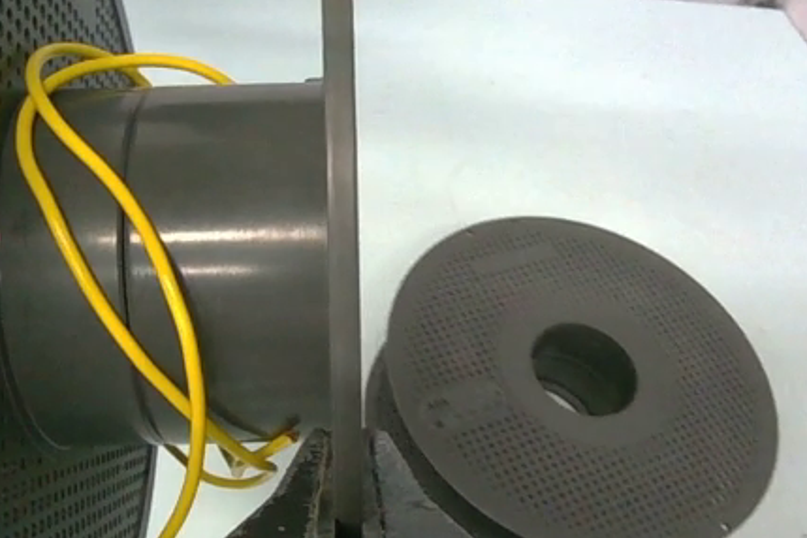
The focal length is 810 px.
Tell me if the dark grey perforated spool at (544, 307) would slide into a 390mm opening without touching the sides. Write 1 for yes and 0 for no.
1
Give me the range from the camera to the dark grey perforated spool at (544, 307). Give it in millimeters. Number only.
413
